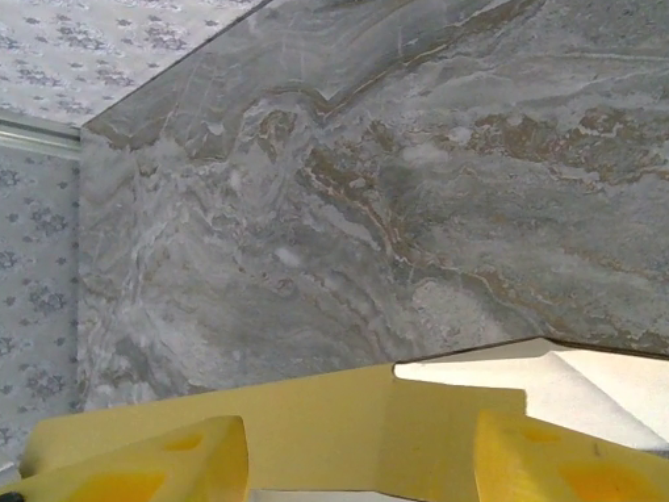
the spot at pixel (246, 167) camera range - 50.6 cm
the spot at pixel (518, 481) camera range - 7.0 cm
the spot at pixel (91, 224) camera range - 73.0 cm
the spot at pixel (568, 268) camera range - 29.6 cm
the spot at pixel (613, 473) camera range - 7.0 cm
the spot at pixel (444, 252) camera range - 35.3 cm
